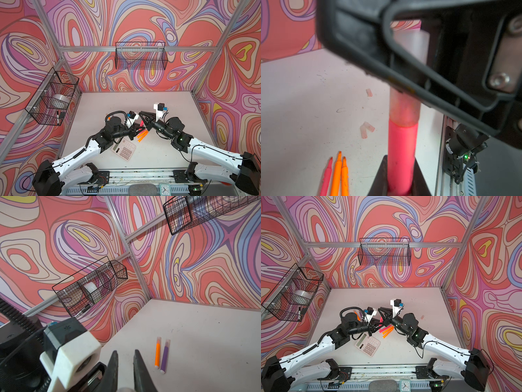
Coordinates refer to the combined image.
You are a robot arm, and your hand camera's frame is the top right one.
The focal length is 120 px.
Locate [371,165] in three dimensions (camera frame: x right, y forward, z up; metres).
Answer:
(-0.054, 0.322, -0.171)

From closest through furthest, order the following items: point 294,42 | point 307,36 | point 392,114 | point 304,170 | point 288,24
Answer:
point 392,114 → point 304,170 → point 288,24 → point 294,42 → point 307,36

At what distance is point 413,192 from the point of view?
0.199 ft

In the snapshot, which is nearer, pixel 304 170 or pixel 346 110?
pixel 304 170

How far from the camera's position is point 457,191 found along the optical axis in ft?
1.119

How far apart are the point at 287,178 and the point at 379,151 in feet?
0.682

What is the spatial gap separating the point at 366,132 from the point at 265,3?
20.82 inches

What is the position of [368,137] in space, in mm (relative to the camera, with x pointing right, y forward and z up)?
(-72, 375, -115)

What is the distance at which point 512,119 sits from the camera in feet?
0.169

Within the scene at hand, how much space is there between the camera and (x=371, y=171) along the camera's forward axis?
0.314 metres

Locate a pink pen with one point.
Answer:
[401,147]

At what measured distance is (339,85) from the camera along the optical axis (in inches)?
19.26

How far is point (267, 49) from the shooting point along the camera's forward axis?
472 millimetres

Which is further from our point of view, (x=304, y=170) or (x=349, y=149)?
(x=349, y=149)

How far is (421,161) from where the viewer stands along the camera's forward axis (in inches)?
14.72

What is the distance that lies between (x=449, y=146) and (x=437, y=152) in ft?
0.153

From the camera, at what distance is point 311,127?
0.343 meters

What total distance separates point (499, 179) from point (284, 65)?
35.49 inches
